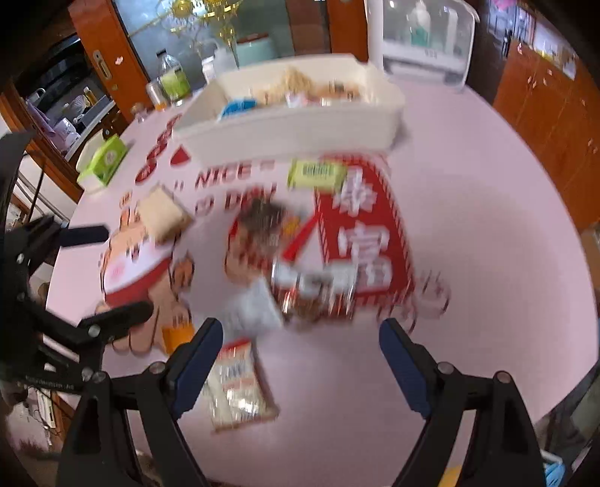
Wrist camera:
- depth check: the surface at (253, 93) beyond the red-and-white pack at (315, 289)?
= yes
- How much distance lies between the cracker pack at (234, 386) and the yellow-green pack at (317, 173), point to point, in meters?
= 0.247
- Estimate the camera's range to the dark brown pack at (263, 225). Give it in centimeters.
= 23.8
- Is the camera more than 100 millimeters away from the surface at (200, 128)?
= yes
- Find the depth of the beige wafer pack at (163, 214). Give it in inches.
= 10.9
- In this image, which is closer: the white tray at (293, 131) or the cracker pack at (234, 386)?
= cracker pack
